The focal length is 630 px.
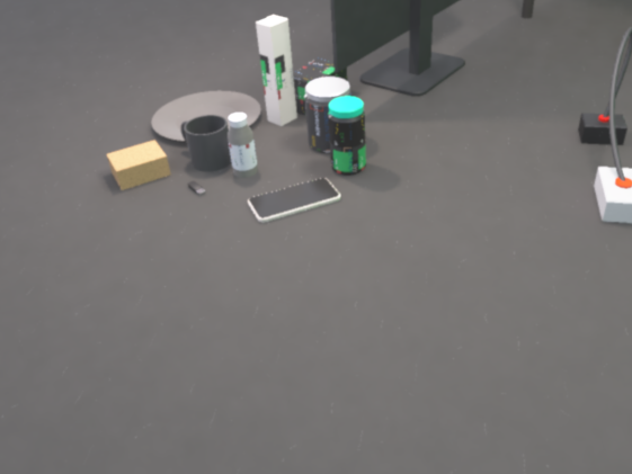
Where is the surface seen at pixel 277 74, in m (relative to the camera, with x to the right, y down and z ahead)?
(-0.074, -0.314, 1.220)

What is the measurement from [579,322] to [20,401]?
69.8cm

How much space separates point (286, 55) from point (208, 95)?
25.5 cm

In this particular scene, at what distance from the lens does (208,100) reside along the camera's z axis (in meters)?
1.38

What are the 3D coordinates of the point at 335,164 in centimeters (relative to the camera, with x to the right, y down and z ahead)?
(3.4, -12.7, 111.4)

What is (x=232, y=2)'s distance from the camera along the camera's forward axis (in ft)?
6.41

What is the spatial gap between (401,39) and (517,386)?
111.3 cm

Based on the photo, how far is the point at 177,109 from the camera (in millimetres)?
1355

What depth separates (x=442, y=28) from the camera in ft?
5.46

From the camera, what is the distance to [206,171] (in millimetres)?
1163

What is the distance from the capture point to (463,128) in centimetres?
122.8

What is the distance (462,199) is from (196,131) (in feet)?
1.66

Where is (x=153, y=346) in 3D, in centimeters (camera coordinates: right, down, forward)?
(-21.0, 14.1, 82.6)

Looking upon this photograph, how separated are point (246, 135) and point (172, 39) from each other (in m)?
0.78

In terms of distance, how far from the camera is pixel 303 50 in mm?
1605

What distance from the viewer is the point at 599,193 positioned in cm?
99.8

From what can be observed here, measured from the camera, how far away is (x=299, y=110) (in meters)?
1.32

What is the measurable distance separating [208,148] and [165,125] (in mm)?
214
